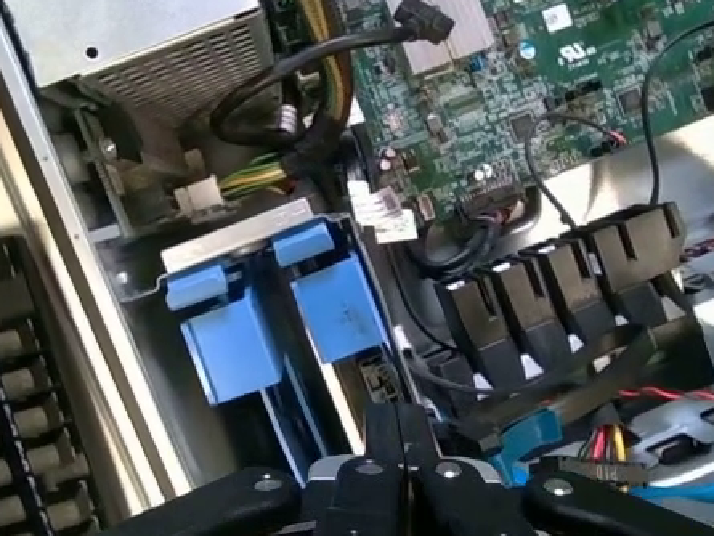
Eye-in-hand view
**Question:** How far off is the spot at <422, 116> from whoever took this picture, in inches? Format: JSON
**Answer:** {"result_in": 12.6}

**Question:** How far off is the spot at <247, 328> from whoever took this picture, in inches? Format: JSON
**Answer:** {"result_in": 7.1}

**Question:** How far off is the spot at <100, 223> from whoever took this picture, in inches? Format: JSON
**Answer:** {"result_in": 7.1}

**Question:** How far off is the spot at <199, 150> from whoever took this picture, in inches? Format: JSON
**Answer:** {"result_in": 12.3}

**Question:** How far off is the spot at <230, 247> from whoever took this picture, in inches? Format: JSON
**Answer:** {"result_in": 7.0}

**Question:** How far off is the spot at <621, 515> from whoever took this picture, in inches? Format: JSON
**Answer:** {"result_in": 3.8}

